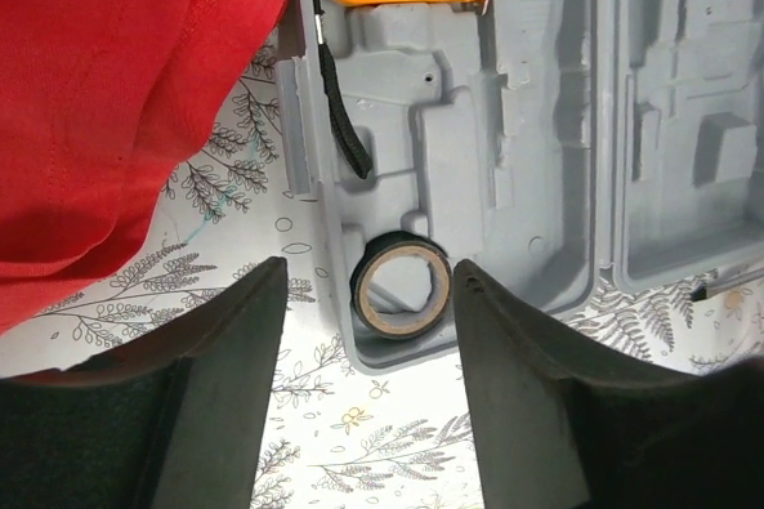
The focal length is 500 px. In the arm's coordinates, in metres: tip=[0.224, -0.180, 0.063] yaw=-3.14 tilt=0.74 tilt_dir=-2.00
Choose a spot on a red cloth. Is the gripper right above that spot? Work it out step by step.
Red cloth: pixel (121, 7)
Going straight down, the gripper lands at: (333, 237)
Error right in the picture ~ -0.061 m
Error up in the picture ~ 0.072 m
Picture right, in the arm's axes = (cos(yaw), sin(yaw)) = (cos(-3.14), sin(-3.14)) = (-1.000, -0.002)
Picture up, in the arm's axes = (-sin(yaw), cos(yaw)) = (0.002, -1.000)
Move = error right * picture right + error up * picture up = -0.061 * (-1.000, -0.002) + 0.072 * (0.002, -1.000) = (0.061, -0.072) m
New position = tip + move = (0.224, -0.180) + (0.061, -0.072) = (0.285, -0.252) m
Length of the move = sqrt(0.061**2 + (-0.072)**2) = 0.094 m
Lined up (within 0.02 m)? 0.094 >= 0.02, so no
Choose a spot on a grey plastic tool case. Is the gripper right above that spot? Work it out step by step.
Grey plastic tool case: pixel (588, 125)
Going straight down, the gripper lands at: (333, 237)
Error right in the picture ~ 0.114 m
Error up in the picture ~ 0.039 m
Picture right, in the arm's axes = (cos(yaw), sin(yaw)) = (cos(-3.14), sin(-3.14)) = (-1.000, -0.002)
Picture up, in the arm's axes = (-sin(yaw), cos(yaw)) = (0.002, -1.000)
Move = error right * picture right + error up * picture up = 0.114 * (-1.000, -0.002) + 0.039 * (0.002, -1.000) = (-0.114, -0.039) m
New position = tip + move = (0.224, -0.180) + (-0.114, -0.039) = (0.110, -0.219) m
Length of the move = sqrt((-0.114)**2 + (-0.039)**2) = 0.120 m
Lined up (within 0.02 m)? 0.120 >= 0.02, so no
